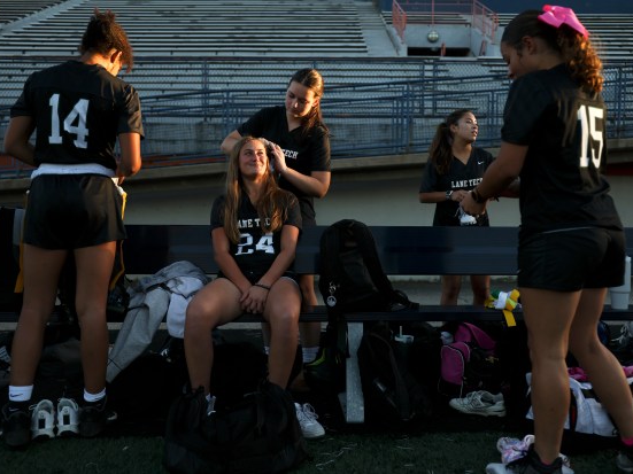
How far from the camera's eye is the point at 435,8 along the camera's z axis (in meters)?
24.5

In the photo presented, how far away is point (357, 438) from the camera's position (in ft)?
12.6

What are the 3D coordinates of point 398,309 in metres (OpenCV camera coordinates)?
(0.41, 0.37, 4.21)

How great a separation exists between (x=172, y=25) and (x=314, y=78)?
19698 mm

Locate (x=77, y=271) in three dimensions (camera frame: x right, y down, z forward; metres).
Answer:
(-1.10, 0.16, 3.83)

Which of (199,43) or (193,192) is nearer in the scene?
(193,192)

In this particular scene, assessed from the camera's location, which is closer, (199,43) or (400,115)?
(400,115)

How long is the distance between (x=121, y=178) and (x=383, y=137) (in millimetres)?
7915

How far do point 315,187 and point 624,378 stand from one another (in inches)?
74.8

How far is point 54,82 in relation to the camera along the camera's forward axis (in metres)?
3.75

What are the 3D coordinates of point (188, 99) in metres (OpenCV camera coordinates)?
(-1.91, -2.07, 12.49)

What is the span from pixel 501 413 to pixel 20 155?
8.72ft

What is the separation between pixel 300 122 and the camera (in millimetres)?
4587

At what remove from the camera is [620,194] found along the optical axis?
11081 millimetres

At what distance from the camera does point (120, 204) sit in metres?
3.94

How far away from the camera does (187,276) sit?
14.5ft

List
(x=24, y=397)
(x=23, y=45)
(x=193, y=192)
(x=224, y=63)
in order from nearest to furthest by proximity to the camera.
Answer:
(x=24, y=397) → (x=193, y=192) → (x=224, y=63) → (x=23, y=45)

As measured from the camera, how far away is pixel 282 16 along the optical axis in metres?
24.3

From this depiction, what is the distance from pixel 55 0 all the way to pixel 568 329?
88.7 feet

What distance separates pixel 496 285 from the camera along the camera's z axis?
985cm

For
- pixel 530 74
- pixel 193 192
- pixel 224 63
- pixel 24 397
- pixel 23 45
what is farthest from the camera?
pixel 23 45

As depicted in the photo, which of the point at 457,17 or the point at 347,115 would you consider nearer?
the point at 347,115

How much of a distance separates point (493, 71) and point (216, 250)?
10.9m
